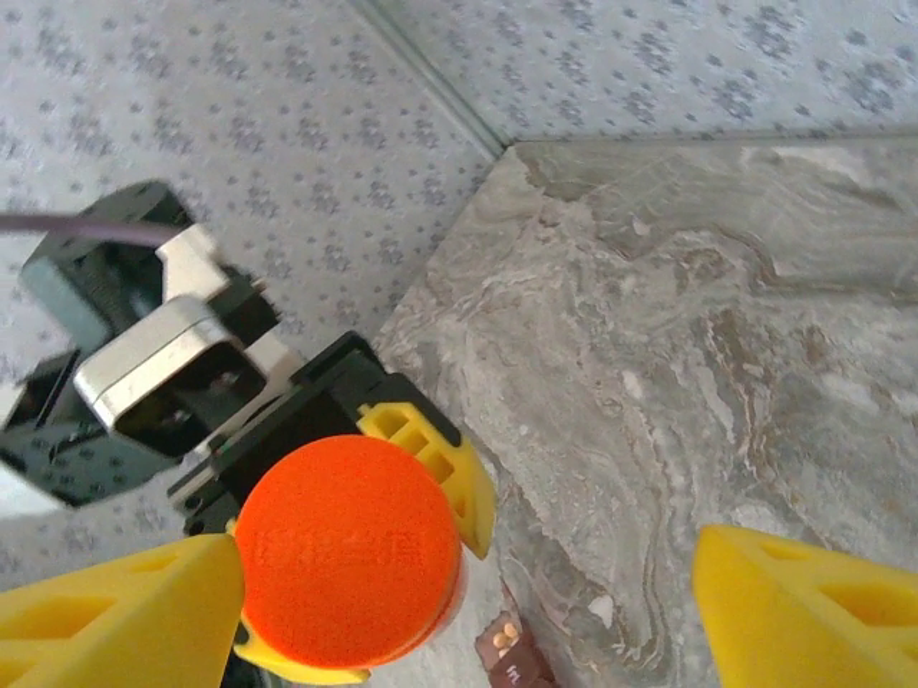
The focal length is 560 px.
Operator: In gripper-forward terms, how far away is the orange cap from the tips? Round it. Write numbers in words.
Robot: Two centimetres
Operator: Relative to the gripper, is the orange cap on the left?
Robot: Yes
